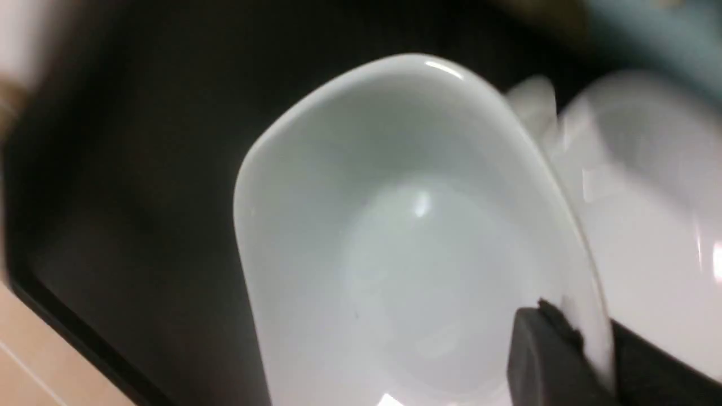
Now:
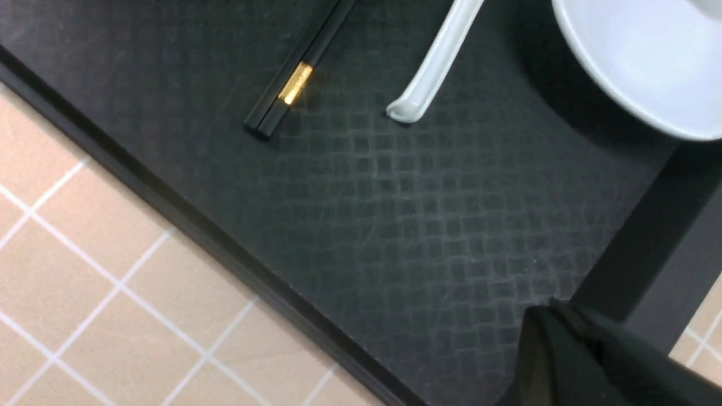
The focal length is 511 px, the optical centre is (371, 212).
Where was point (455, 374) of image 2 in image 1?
out of view
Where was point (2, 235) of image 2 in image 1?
out of view
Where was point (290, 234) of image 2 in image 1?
out of view
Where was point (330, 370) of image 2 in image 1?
out of view
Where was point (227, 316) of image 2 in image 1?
out of view
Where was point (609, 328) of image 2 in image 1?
on the gripper
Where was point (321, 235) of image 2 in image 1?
out of view
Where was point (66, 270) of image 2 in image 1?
out of view
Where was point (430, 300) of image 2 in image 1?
out of view
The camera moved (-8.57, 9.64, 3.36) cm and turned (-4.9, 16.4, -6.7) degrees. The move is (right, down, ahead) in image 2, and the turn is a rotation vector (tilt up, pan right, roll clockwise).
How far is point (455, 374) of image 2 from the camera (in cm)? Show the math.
In image 1: out of view, so can't triangulate
Depth ≈ 23.5 cm
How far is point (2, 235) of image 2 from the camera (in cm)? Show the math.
In image 1: out of view, so can't triangulate
Depth ≈ 21.2 cm
